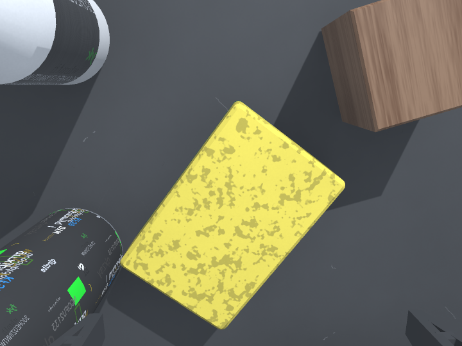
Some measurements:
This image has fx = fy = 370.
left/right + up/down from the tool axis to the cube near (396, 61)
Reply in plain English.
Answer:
Correction is 2.2 inches to the right and 3.6 inches up.
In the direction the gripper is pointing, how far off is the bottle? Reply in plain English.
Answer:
1.1 inches from the fingertips.
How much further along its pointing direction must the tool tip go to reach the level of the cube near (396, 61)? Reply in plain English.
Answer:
I'd say 1.5 inches.
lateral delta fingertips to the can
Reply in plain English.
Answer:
Best guess: 3.1 inches to the left.
